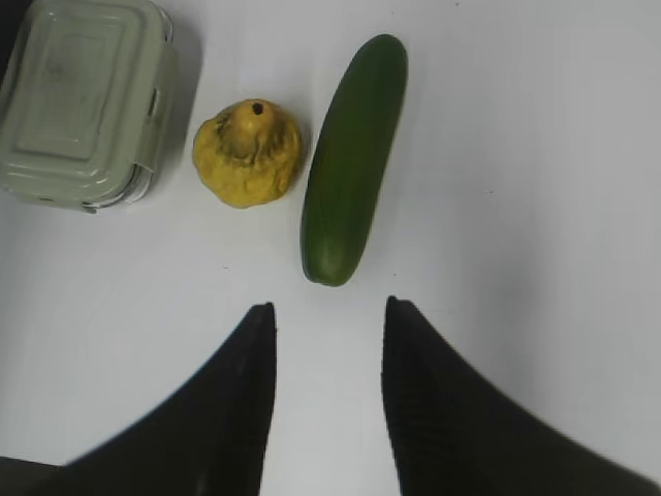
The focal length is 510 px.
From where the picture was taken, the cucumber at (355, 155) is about 31.6 cm away.
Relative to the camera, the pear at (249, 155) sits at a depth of 29.5 cm.
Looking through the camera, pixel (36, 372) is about 35.0 cm away.
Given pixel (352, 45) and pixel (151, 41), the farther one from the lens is pixel (352, 45).
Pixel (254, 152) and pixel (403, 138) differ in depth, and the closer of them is pixel (254, 152).
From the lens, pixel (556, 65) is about 35.5 cm away.
